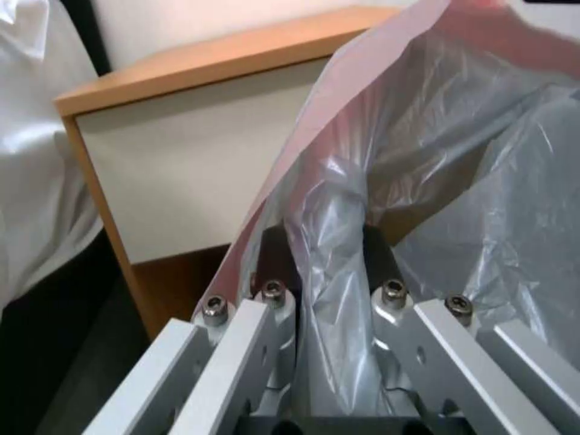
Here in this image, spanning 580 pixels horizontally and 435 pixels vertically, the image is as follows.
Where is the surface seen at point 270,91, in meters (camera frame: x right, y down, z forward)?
(-0.021, -0.098, 0.306)

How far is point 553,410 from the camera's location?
6.4 centimetres

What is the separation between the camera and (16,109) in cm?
33.3

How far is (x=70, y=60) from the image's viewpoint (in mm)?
446

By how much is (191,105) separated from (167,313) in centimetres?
26.8

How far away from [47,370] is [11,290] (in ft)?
0.357

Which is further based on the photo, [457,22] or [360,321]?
[457,22]

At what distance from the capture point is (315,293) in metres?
0.102

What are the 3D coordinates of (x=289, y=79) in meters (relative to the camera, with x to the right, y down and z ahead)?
(-0.002, -0.106, 0.302)

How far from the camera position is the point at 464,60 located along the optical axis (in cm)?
12.9

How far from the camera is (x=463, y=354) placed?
0.227ft

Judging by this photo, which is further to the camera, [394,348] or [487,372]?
[394,348]

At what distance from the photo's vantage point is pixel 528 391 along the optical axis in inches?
2.72

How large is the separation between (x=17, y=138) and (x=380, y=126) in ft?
1.294

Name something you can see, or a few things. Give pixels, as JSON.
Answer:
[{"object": "bag", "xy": [470, 182]}]

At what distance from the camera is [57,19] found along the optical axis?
1.502ft

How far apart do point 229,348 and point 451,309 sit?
0.209ft

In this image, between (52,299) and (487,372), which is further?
(52,299)
